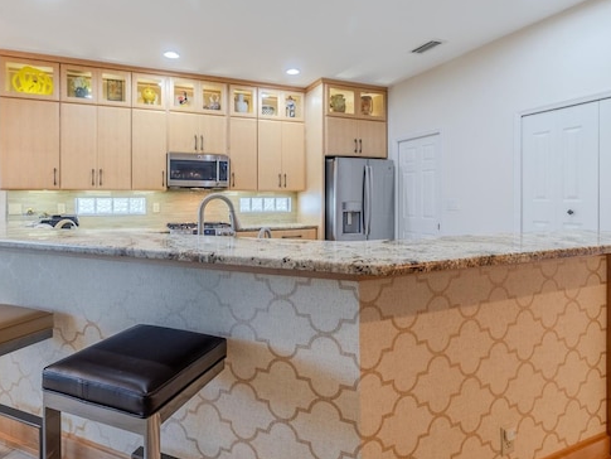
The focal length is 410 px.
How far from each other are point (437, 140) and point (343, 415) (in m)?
3.76

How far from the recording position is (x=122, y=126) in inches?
163

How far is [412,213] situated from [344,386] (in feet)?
12.7

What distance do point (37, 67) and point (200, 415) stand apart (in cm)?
399

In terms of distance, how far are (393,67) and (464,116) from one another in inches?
36.2

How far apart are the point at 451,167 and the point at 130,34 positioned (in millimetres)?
3250

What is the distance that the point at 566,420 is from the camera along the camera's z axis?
1.65 metres

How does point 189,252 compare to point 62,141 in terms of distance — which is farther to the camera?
point 62,141

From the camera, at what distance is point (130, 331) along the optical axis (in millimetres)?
1274

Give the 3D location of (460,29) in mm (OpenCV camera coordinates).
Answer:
(1286, -1669, 3451)

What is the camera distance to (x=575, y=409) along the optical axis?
1679 millimetres

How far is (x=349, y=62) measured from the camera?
4163 millimetres

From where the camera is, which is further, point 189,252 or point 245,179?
point 245,179

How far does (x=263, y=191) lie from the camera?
16.3ft

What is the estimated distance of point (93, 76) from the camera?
4.00m

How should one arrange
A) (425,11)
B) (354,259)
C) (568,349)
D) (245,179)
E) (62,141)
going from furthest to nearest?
(245,179), (62,141), (425,11), (568,349), (354,259)

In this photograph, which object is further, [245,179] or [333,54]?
[245,179]

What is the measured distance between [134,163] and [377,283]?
3765mm

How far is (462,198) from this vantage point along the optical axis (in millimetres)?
4101

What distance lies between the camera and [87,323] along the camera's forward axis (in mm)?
1567

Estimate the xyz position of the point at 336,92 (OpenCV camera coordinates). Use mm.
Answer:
(370, -1649, 4899)

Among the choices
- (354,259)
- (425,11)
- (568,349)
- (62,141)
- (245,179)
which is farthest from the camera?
(245,179)

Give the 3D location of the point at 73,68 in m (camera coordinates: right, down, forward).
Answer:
(-2.33, -1.61, 3.91)
